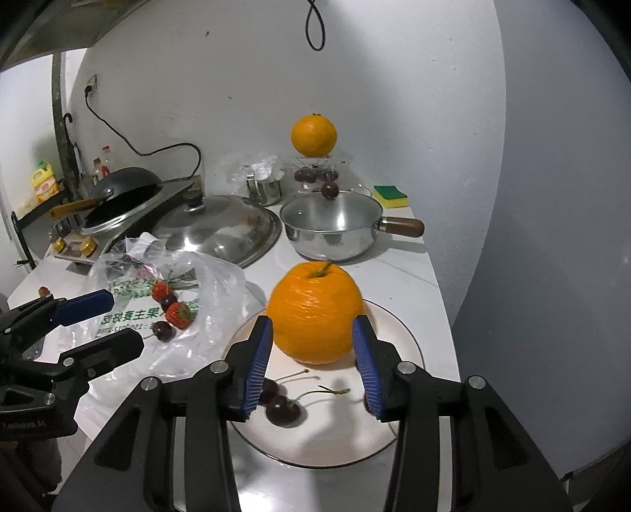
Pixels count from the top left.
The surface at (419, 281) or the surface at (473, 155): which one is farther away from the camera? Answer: Probably the surface at (473, 155).
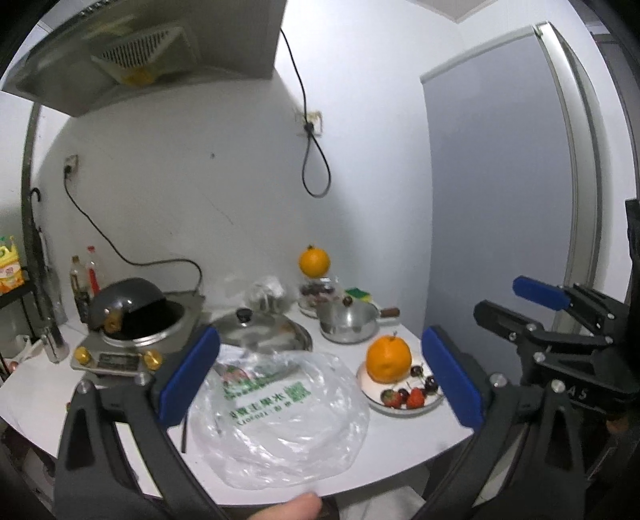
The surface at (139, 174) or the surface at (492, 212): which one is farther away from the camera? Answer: Probably the surface at (139, 174).
